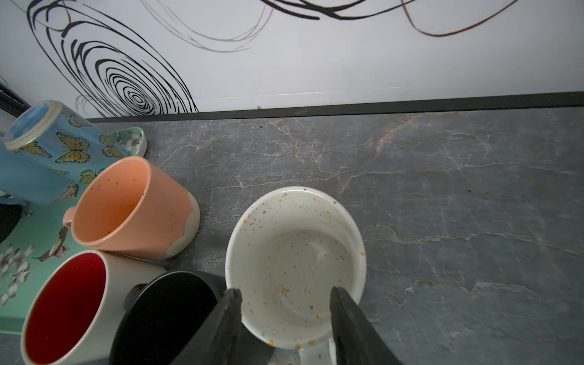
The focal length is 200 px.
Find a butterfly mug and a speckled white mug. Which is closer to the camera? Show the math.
Butterfly mug: at (60, 145), depth ≈ 28.4 cm
Speckled white mug: at (293, 262), depth ≈ 21.4 cm
Compare the depths: 21.4 < 28.4
Closer: speckled white mug
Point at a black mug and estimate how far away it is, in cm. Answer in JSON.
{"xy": [164, 315], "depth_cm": 16.0}
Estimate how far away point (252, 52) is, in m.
0.29
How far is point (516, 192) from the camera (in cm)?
19.1
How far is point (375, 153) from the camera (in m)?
0.25
